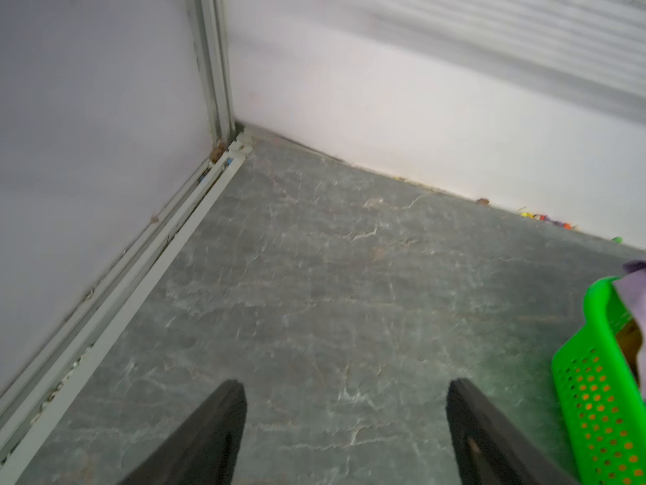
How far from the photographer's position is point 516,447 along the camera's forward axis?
62mm

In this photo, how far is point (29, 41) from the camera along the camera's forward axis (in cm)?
21.7

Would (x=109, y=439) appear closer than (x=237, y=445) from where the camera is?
No

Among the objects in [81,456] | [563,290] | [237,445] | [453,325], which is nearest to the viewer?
[237,445]

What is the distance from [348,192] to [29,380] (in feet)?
1.242

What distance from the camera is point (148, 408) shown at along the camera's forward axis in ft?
0.732

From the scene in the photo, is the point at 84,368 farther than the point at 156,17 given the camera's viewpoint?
No

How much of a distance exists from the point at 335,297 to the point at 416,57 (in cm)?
31.5

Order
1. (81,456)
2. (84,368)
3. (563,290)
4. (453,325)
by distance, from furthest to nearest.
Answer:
(563,290) > (453,325) > (84,368) > (81,456)

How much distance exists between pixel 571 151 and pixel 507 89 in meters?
0.143

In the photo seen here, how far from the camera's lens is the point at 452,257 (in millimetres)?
359

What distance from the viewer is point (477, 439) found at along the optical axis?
73 millimetres

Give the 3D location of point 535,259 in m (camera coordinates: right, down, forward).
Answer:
(0.312, 0.023, 0.379)

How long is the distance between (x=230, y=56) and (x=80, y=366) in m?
0.395

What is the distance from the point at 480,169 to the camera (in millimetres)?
435

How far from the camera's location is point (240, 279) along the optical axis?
0.982ft

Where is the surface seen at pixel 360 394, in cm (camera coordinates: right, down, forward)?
(3.4, 12.8, 24.6)

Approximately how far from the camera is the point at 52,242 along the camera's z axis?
0.876 feet

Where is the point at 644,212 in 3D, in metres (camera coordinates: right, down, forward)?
(0.548, -0.048, 0.426)

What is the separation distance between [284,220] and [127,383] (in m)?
0.214

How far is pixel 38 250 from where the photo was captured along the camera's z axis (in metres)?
0.258

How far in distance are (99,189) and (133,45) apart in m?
0.147
